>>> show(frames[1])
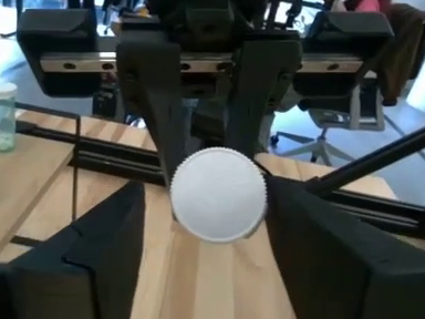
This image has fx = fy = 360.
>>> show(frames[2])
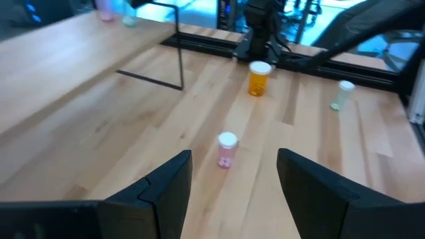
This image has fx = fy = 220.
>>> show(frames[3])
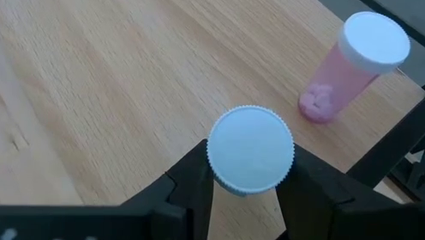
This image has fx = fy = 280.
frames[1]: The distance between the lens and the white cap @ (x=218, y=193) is 0.102m.
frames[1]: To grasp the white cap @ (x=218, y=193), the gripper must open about 0.027m.
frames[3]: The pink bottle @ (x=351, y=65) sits 0.105m from the camera.
